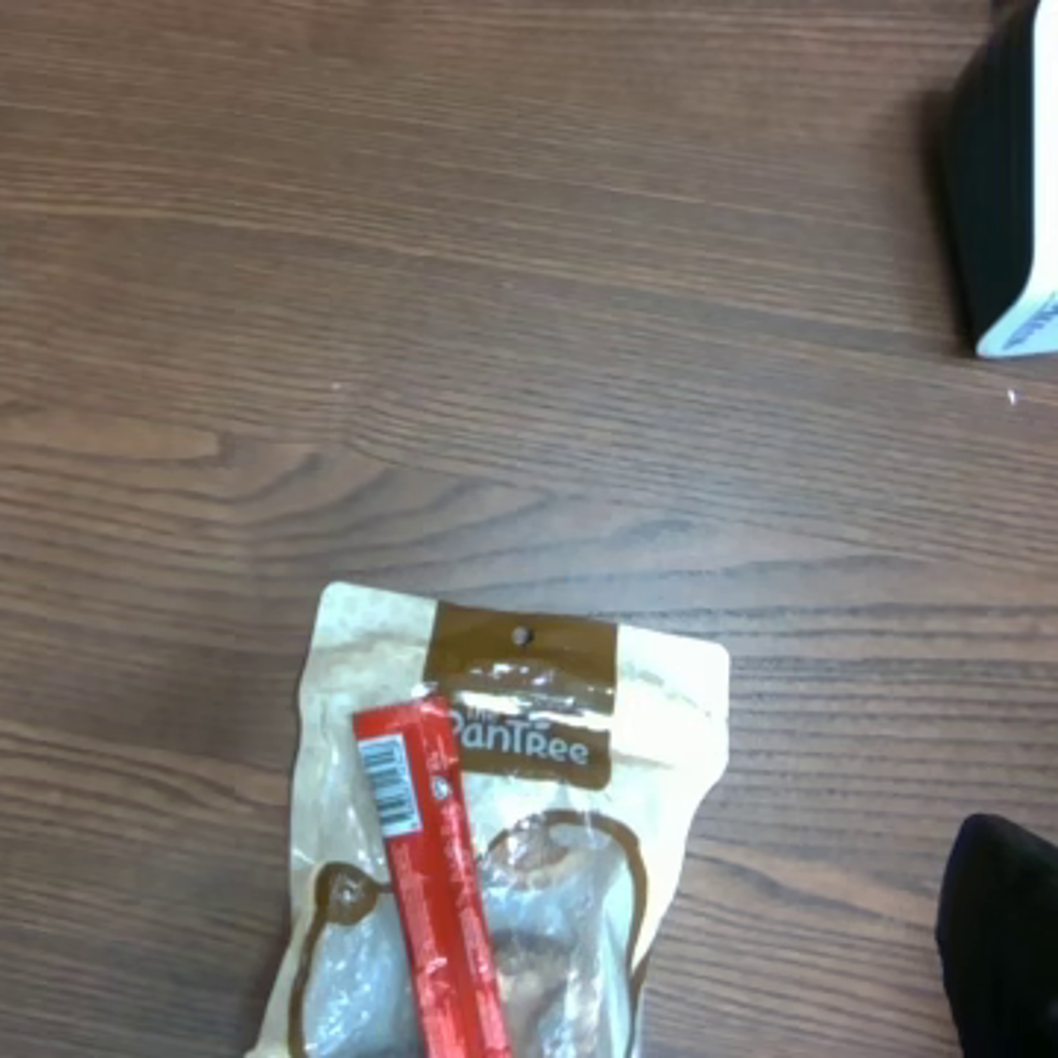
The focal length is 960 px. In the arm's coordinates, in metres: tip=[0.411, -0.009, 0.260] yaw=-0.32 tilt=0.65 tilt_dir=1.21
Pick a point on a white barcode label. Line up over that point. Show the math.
White barcode label: at (380, 750)
Spot straight below the gripper: (401, 766)
Error right in the picture ≈ -0.007 m
Error up in the picture ≈ 0.005 m
Picture right, in the arm's axes = (cos(yaw), sin(yaw)) = (cos(-0.32), sin(-0.32)) = (0.949, -0.315)
Picture up, in the arm's axes = (-sin(yaw), cos(yaw)) = (0.315, 0.949)
Move = error right × picture right + error up × picture up = -0.007 × (0.949, -0.315) + 0.005 × (0.315, 0.949) = (-0.005, 0.007) m
Target = tip + move = (0.411, -0.009) + (-0.005, 0.007) = (0.406, -0.002) m
Distance to move = √((-0.005)² + 0.007²) = 0.009 m
Already lined up (within 0.02 m)? 0.009 < 0.02, so yes
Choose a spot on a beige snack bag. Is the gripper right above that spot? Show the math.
Beige snack bag: at (589, 700)
Spot straight below the gripper: (401, 766)
Error right in the picture ≈ 0.067 m
Error up in the picture ≈ 0.022 m
Picture right, in the arm's axes = (cos(yaw), sin(yaw)) = (cos(-0.32), sin(-0.32)) = (0.949, -0.315)
Picture up, in the arm's axes = (-sin(yaw), cos(yaw)) = (0.315, 0.949)
Move = error right × picture right + error up × picture up = 0.067 × (0.949, -0.315) + 0.022 × (0.315, 0.949) = (0.071, 0.000) m
Target = tip + move = (0.411, -0.009) + (0.071, 0.000) = (0.482, -0.009) m
Distance to move = √(0.071² + 0.000²) = 0.071 m
Lined up (within 0.02 m)? 0.071 ≥ 0.02, so no
